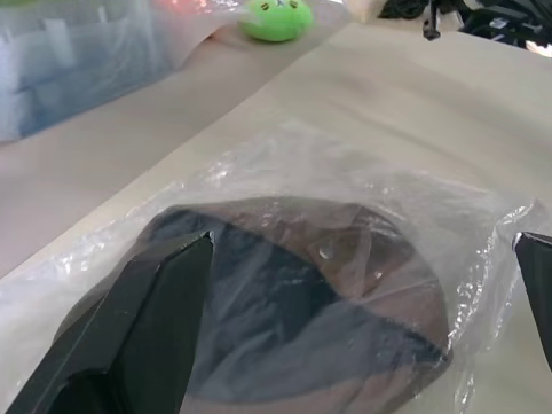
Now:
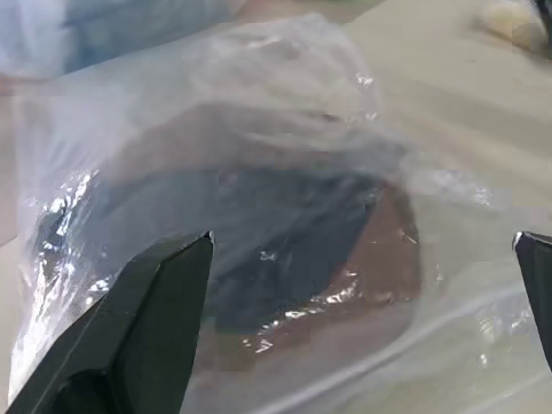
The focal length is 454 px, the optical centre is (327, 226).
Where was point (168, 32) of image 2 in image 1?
[118, 89]
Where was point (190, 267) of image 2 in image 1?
on the gripper
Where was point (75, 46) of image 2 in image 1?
[29, 109]
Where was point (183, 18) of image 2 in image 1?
[131, 75]
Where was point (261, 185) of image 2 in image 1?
[208, 227]
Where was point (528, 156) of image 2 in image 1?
[449, 181]
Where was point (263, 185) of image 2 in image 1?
[210, 227]
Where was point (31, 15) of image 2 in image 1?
out of view
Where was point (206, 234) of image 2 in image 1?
on the gripper
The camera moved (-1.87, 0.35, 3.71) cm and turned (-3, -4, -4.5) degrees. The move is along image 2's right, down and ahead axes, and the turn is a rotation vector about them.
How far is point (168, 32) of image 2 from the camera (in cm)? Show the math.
In image 1: (118, 89)
Lens distortion: small
Corrected for the turn = (118, 89) rotated by (3, 4, 4.5) degrees = (164, 52)
Shift in y = 52 − 32 = 20 px
Pixels from centre = 52 − 226 = -174 px
Depth = (focal length × move down − pixels from centre × move ahead) / shift = (454 × 0.35 − (-174) × 3.71) / 20 = (158.9 − (-645.54)) / 20 = 804.44 / 20 = 40.2 cm
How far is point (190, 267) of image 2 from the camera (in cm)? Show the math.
In image 1: it moves with the camera, so can't triangulate
Depth ≈ 8.8 cm
